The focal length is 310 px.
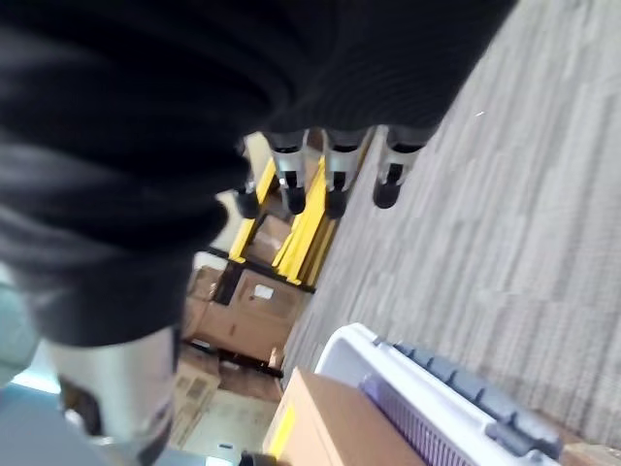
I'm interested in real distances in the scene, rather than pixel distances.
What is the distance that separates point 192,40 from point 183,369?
5.209ft

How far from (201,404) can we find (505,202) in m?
1.49

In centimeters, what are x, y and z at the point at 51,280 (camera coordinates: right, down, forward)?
(-5.0, 0.6, 6.4)

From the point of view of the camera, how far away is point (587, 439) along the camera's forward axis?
0.49m

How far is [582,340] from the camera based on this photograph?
562mm

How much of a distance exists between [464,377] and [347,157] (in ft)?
0.72

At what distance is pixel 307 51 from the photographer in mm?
61

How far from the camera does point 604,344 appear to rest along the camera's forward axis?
1.738ft

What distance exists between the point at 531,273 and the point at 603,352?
0.22 m

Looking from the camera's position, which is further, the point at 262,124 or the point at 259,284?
the point at 259,284

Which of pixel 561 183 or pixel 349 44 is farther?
pixel 561 183

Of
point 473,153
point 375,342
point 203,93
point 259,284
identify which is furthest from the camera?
point 259,284

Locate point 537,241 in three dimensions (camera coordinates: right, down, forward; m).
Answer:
(0.561, -0.017, 0.723)

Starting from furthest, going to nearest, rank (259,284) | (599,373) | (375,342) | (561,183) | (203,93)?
(259,284), (561,183), (599,373), (375,342), (203,93)

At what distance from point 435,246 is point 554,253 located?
0.36 m

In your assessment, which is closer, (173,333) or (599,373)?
(173,333)

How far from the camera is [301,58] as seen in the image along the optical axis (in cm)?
6.2

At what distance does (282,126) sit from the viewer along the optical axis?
0.09m

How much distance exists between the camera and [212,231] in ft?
0.26

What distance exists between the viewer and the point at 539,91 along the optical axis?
893 millimetres

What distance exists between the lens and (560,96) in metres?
0.82

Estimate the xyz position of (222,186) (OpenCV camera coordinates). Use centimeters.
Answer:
(-1.6, -1.4, 6.9)
